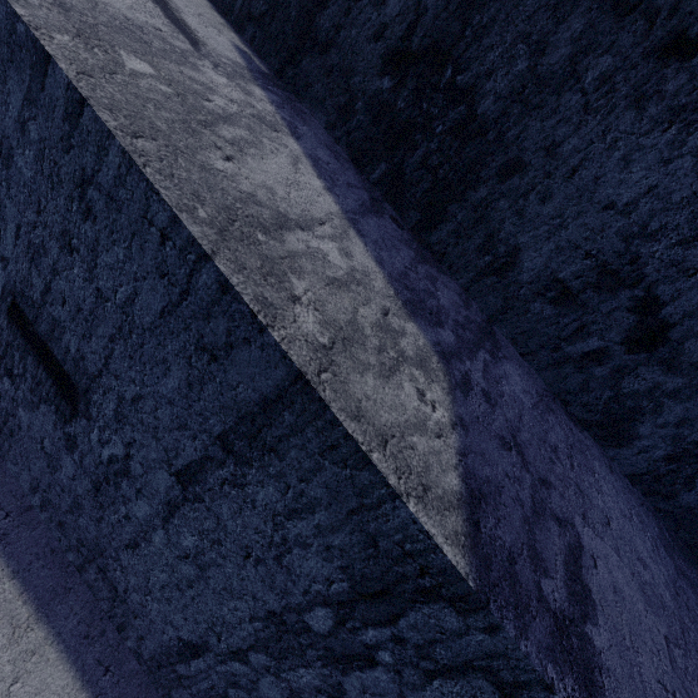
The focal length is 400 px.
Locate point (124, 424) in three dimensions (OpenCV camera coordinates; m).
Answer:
(-1.34, 0.44, 2.37)

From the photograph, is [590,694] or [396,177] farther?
[396,177]

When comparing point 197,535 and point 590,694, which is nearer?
point 590,694

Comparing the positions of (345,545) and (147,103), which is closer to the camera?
(345,545)

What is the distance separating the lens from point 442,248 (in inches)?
142

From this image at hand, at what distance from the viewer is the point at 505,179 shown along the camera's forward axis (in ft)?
10.5

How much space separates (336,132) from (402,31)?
3.05ft

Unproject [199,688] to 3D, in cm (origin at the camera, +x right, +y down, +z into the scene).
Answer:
(-109, 247, 299)

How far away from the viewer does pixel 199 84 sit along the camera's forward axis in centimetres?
254

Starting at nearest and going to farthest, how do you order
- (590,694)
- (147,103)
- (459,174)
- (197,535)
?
(590,694), (147,103), (197,535), (459,174)

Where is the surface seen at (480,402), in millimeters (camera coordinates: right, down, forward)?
(806, 325, 2514)

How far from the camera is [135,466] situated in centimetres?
246

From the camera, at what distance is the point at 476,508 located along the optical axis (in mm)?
1860

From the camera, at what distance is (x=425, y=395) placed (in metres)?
2.13

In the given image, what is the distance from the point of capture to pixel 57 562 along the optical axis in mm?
4029

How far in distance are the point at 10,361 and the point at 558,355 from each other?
428 cm

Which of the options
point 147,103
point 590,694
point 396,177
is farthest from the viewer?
point 396,177

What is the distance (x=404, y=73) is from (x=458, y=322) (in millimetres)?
2139

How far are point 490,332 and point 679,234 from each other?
1.41m

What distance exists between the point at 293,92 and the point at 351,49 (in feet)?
2.22

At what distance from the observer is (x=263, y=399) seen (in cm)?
176

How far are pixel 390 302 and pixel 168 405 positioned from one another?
1.41 metres

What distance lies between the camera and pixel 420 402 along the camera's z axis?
6.76 ft
